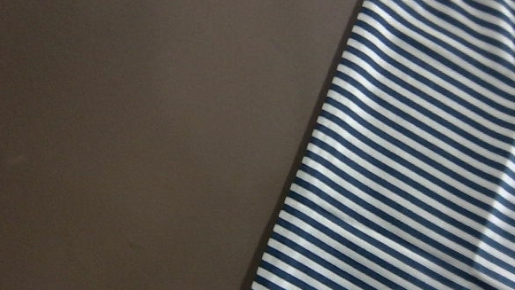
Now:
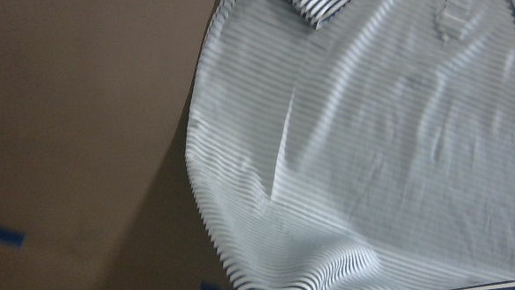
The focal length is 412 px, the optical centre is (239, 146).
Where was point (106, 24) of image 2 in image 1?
[162, 27]
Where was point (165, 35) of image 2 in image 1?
[268, 53]
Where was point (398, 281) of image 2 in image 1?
out of view
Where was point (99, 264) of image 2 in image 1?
out of view
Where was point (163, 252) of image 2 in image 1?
out of view
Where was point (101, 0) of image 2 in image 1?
out of view
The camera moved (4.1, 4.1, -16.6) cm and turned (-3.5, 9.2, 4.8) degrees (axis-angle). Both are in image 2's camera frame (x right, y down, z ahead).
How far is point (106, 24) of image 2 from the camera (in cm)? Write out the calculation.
In image 1: (162, 27)
Lens distortion: small
With the camera's turn undone = (162, 27) rotated by (3.5, -9.2, -4.8) degrees = (77, 3)
Shift in x = 77 − 106 = -29 px
Pixels from centre = 77 − 239 = -162 px
Depth = (focal length × move right − pixels from centre × move ahead) ÷ shift = (412 × 4.1 − (-162) × (-16.6)) ÷ (-29) = (1689.2 − 2689.2) ÷ (-29) = -1000 ÷ (-29) = 34.5 cm
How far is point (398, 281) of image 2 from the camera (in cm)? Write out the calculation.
In image 1: out of view, so can't triangulate
Depth by eye ≈ 34.8 cm
